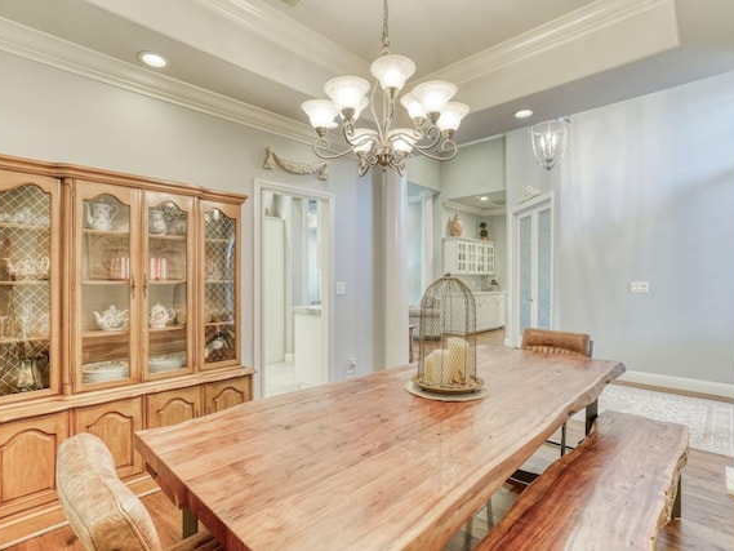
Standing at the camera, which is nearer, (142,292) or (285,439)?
(285,439)

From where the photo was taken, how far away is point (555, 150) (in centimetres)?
448

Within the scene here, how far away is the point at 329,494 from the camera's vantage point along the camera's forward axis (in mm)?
956

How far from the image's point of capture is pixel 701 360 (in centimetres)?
433

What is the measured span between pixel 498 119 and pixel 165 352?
3.02 meters

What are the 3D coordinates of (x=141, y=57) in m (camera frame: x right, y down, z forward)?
(-1.35, -1.30, 2.34)

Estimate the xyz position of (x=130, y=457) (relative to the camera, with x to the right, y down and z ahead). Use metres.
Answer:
(-1.34, 1.03, 2.21)

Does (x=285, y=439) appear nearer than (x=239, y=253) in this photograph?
Yes

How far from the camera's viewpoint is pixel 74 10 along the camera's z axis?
1926mm

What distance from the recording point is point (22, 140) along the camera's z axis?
2.14 m

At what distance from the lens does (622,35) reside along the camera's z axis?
2443 millimetres

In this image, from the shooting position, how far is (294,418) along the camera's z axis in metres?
1.45

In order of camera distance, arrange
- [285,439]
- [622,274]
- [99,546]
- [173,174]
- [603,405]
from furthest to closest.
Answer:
1. [622,274]
2. [603,405]
3. [173,174]
4. [285,439]
5. [99,546]

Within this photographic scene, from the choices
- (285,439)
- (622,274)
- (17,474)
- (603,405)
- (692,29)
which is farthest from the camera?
(622,274)

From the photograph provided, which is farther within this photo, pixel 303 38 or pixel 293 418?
pixel 303 38

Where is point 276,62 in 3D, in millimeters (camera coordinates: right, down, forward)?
(-607, -1423, 2638)

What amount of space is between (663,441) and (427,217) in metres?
6.60

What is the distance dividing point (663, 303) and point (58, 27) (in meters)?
5.81

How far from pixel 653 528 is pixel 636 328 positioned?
4.20m

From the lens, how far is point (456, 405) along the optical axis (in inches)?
62.9

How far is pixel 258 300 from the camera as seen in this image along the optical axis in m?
3.18

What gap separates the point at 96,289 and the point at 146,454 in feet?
4.76

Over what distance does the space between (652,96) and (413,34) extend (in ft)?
11.5
